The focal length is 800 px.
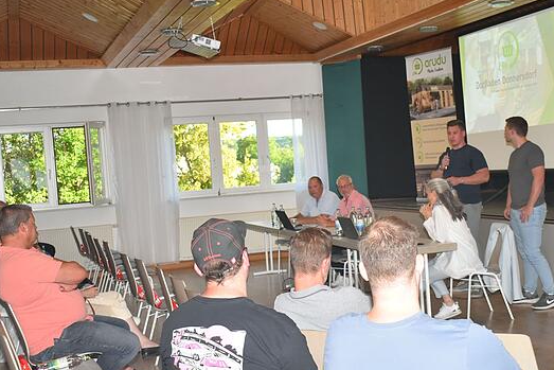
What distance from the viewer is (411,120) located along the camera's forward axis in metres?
11.7

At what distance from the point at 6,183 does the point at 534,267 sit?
791cm

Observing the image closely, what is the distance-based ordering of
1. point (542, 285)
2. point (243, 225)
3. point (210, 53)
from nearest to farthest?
point (243, 225) → point (542, 285) → point (210, 53)

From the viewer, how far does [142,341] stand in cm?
633

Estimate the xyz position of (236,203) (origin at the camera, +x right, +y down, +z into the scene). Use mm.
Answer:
(-629, 284, 12531)

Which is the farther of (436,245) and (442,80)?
(442,80)

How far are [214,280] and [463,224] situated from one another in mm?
3995

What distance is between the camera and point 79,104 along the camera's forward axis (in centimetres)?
1187

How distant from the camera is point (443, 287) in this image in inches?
261

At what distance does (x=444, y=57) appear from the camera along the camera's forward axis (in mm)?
10847

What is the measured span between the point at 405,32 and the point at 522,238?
367cm

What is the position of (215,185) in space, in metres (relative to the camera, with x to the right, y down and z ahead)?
(-0.96, 0.00, 12.50)

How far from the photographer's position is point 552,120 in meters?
8.39

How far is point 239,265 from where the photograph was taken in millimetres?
2827

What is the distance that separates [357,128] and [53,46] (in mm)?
4554

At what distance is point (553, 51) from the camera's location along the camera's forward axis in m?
8.14

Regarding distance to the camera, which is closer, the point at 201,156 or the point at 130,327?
the point at 130,327

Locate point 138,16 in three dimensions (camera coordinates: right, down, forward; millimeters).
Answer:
(-1454, -1768, 8505)

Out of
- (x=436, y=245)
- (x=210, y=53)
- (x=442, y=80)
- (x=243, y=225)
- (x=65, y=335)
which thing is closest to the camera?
(x=243, y=225)

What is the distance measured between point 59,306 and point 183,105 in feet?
25.8

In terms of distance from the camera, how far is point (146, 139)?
1194cm

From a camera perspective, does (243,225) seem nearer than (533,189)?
Yes

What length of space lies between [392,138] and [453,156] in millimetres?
3989
